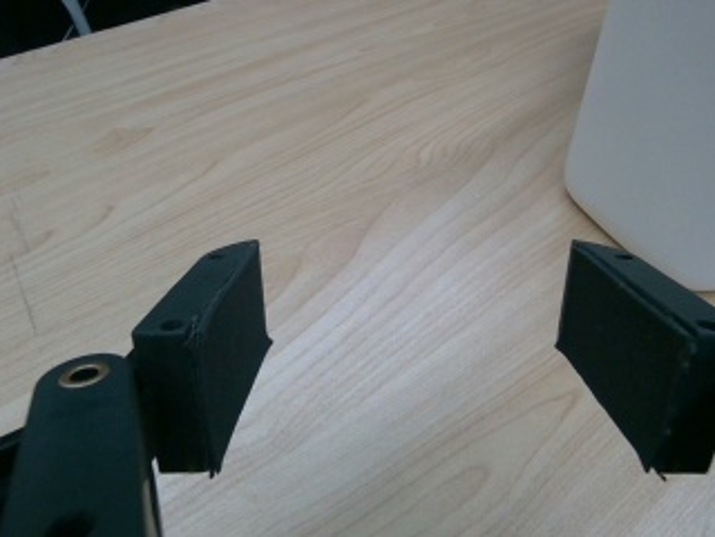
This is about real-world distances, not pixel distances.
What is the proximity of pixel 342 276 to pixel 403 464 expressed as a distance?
0.092m

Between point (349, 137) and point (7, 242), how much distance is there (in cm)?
19.8

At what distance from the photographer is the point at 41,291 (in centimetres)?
23.7

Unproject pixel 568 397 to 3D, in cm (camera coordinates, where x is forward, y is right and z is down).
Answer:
(18.6, 8.3, 5.0)

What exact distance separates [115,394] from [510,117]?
306 millimetres

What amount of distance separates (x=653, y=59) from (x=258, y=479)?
21.6cm

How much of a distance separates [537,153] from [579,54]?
14.1cm

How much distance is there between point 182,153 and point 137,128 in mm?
47

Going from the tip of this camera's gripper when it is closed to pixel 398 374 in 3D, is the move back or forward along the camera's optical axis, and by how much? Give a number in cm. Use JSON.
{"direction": "forward", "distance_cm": 8.5}

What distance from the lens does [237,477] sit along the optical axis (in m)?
0.174

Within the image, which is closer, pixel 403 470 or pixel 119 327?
pixel 403 470

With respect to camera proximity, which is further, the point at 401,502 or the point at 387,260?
the point at 387,260

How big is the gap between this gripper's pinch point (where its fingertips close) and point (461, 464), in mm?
94

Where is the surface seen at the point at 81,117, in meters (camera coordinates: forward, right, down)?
(0.341, -0.191, -0.104)

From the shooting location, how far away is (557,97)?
32.9 cm

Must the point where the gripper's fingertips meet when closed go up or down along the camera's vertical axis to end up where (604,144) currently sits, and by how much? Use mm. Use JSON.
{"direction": "up", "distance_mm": 60}

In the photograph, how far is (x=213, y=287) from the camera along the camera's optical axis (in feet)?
0.282

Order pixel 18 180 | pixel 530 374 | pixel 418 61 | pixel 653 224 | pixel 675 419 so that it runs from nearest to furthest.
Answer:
pixel 675 419 → pixel 530 374 → pixel 653 224 → pixel 18 180 → pixel 418 61

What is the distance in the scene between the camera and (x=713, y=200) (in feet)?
0.612

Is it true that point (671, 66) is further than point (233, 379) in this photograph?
Yes

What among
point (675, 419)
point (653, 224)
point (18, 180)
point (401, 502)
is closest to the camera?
point (675, 419)

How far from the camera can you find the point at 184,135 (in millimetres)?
319

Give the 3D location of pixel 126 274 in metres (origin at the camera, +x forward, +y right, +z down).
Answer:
(0.242, -0.113, 0.003)

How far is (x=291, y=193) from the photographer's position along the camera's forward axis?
0.901 feet

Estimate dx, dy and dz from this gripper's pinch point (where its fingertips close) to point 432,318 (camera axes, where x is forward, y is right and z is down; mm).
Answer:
(102, 19, 20)

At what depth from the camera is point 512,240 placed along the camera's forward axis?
0.793 feet

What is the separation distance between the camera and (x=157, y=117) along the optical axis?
13.22 inches
